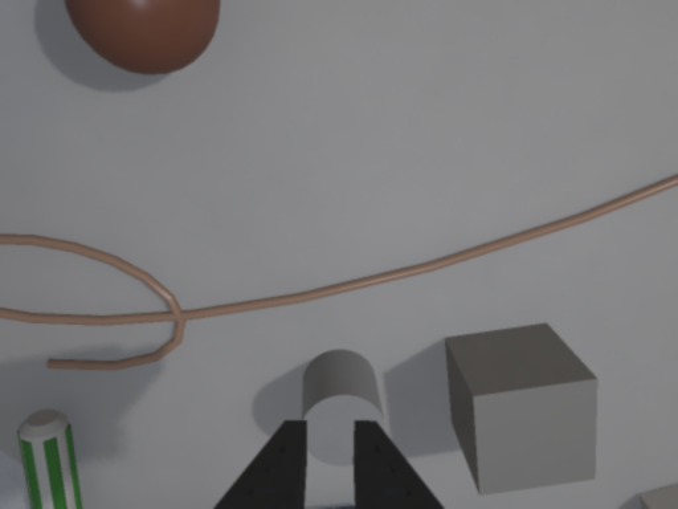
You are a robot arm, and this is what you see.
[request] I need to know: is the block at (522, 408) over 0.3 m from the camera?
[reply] no
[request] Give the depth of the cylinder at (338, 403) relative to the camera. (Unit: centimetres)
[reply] 19.1 cm
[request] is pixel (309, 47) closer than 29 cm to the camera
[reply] yes
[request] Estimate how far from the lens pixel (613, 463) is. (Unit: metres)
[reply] 0.246 m
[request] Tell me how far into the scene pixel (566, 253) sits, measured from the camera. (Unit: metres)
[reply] 0.212 m
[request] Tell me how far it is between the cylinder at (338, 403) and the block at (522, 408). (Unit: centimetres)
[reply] 6.3 cm
